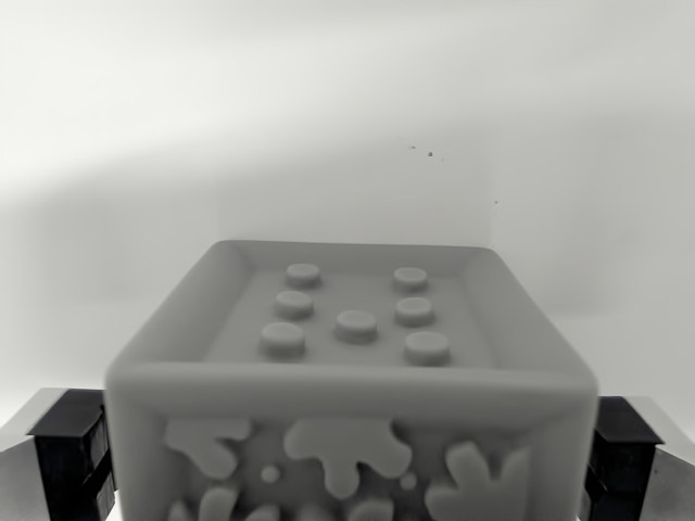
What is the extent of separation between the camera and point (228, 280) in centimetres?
9.3

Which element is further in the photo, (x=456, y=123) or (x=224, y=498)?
(x=456, y=123)

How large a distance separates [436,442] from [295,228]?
57 mm

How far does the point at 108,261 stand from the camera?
11.3cm

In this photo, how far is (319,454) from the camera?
2.57 inches

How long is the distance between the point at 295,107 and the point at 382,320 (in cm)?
4.6

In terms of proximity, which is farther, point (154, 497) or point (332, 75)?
point (332, 75)

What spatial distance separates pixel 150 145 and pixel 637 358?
109 millimetres

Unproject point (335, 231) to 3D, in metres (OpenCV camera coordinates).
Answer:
(-0.004, -0.006, 0.110)

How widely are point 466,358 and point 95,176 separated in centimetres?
8.0

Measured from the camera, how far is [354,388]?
2.52 inches

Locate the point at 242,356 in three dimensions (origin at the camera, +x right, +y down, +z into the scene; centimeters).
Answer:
(-1.5, 1.2, 7.1)

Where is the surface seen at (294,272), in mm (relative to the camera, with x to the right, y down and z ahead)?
(-10, 2, 93)

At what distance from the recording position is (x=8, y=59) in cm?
10.2

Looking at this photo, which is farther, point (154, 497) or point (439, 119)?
point (439, 119)

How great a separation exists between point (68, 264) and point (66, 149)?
2.3 cm

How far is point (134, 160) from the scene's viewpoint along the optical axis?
0.350 feet

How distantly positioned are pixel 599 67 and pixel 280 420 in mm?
84

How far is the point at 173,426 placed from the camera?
6.4 cm

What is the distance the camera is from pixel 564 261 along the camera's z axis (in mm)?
111

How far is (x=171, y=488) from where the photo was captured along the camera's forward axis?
0.07m
